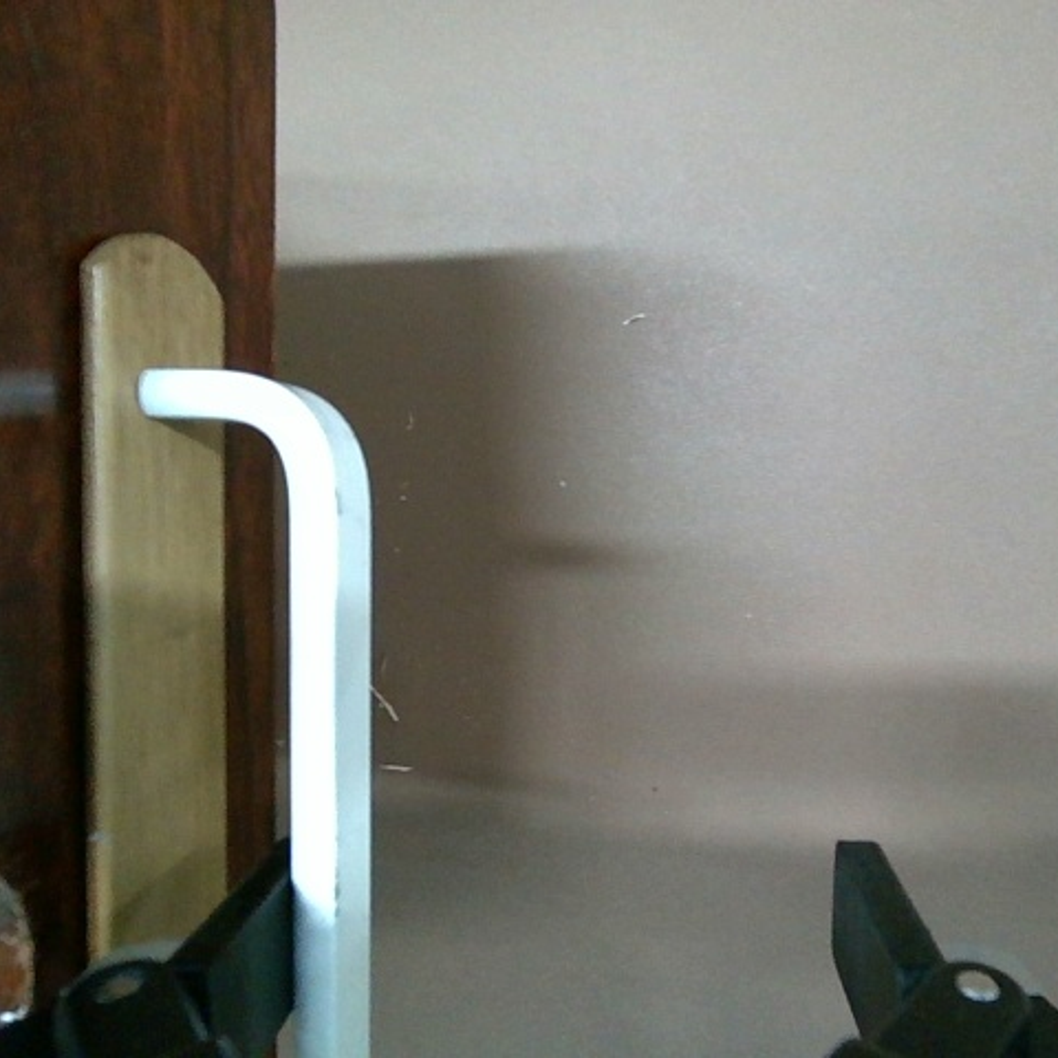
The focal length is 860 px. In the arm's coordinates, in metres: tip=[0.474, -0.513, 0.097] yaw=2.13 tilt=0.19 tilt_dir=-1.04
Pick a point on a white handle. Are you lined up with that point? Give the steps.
White handle: pixel (320, 457)
Spot straight below the gripper: (672, 707)
Offset right in the picture ~ -0.026 m
Offset up in the picture ~ 0.078 m
Picture right, in the arm's axes = (cos(yaw), sin(yaw)) = (cos(2.13), sin(2.13)) = (-0.531, 0.848)
Picture up, in the arm's axes = (-sin(yaw), cos(yaw)) = (-0.848, -0.531)
Move = offset right * picture right + offset up * picture up = -0.026 * (-0.531, 0.848) + 0.078 * (-0.848, -0.531) = (-0.052, -0.063) m
New position = tip + move = (0.474, -0.513) + (-0.052, -0.063) = (0.422, -0.576) m
Length of the move = sqrt((-0.052)**2 + (-0.063)**2) = 0.082 m
Lined up (within 0.02 m)? 0.082 >= 0.02, so no
